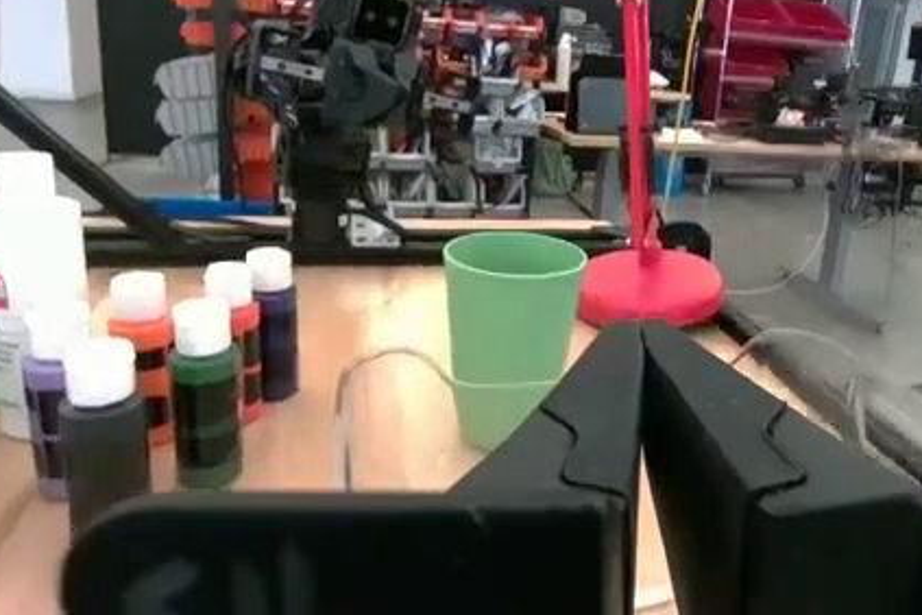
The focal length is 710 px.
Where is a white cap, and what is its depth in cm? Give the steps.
Position in the image: (99, 360)
Edge pixels: (99, 339), (99, 406)
Span in pixels = 406 − 339 = 67 px
Real span ≈ 3.0 cm
Depth = focal length × real span / span in pixels = 710 × 3.0 / 67 = 31.8 cm
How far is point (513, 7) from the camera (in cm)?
228.6
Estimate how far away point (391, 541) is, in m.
0.036
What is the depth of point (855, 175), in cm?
303.0
